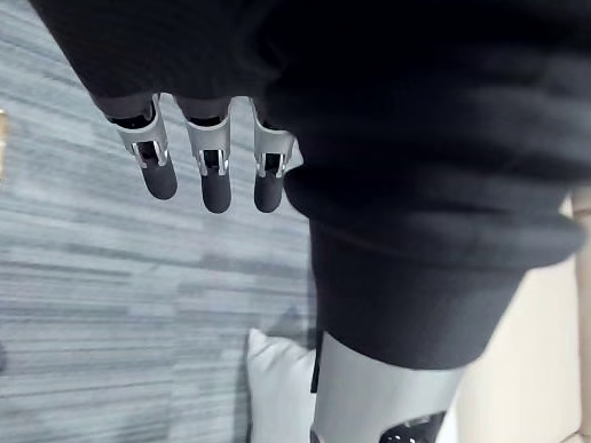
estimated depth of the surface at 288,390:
667 mm
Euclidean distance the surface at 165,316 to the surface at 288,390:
283 mm
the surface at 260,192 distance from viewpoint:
176 mm
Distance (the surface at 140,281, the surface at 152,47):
614 mm
